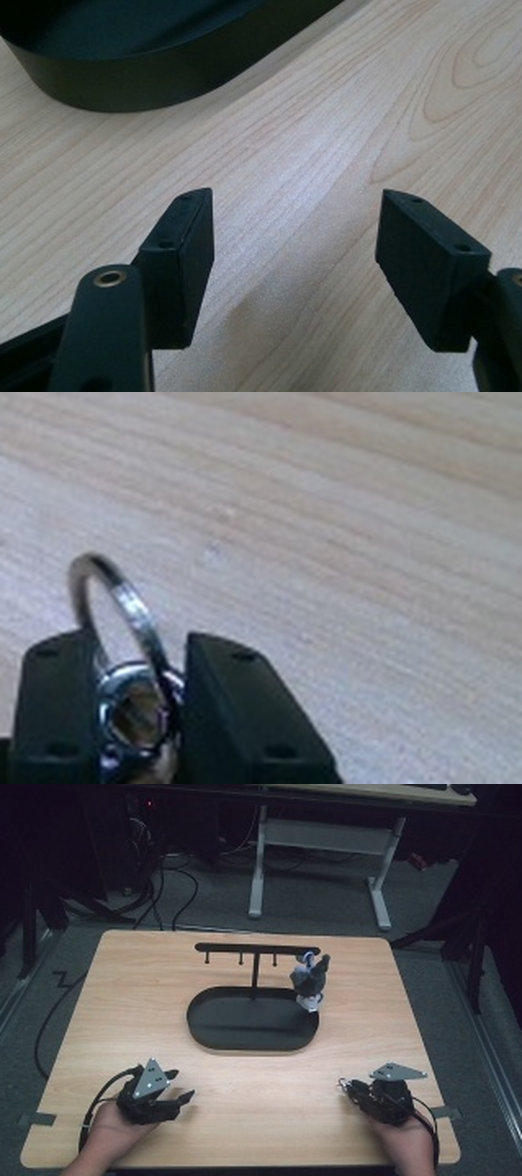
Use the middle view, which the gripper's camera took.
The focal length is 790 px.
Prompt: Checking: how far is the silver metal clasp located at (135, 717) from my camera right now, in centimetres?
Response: 10.3 cm

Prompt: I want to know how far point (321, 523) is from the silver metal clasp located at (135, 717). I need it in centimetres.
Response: 6.0 cm

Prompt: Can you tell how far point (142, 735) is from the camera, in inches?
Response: 4.0 in

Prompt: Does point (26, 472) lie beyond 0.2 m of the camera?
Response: nope

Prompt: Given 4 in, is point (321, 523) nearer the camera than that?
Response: nope

